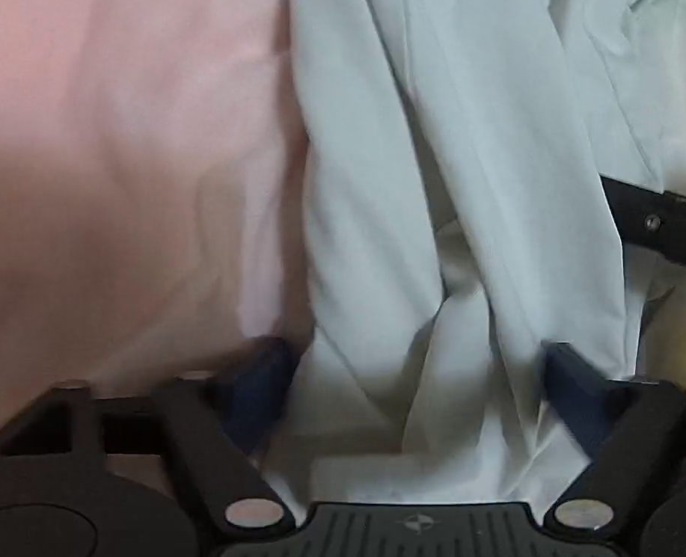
What distance separates point (51, 33) from the camera? Use centimetres. Just the number. 12.8
Based on this photo, what's the distance between point (580, 327) and point (431, 296)? Use centimetres. Just the number. 4.8
distance camera point (431, 296)
Use centimetres. Just the number. 14.5
camera to point (369, 131) distance pls
Use centimetres. Just the number. 14.2
